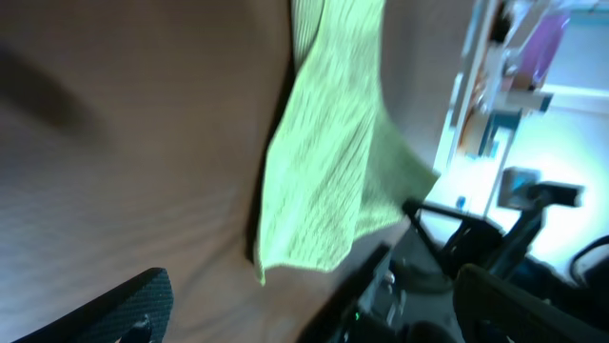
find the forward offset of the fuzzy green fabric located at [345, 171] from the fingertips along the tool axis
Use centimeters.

Measured along the approach axis, the fingertips are short of the fuzzy green fabric located at [345, 171] by 16.7 cm.

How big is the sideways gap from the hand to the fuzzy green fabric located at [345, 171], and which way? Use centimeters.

The off-center distance of the fuzzy green fabric located at [345, 171] from the gripper centerline is 3.4 cm right.

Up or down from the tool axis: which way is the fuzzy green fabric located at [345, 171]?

For pointing at the fuzzy green fabric located at [345, 171], the required vertical shift in the gripper frame is down.

